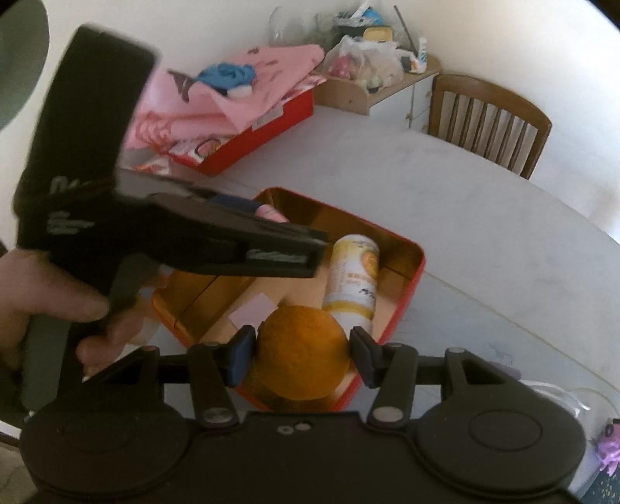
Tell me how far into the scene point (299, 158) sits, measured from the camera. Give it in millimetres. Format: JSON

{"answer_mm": 452}

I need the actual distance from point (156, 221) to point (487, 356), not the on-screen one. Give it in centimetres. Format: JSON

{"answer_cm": 28.6}

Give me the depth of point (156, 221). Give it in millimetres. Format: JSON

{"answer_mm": 91}

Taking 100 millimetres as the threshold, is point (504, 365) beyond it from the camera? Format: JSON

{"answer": true}

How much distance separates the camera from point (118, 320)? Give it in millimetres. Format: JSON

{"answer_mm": 120}

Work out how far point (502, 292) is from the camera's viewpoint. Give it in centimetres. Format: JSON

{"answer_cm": 26.8}

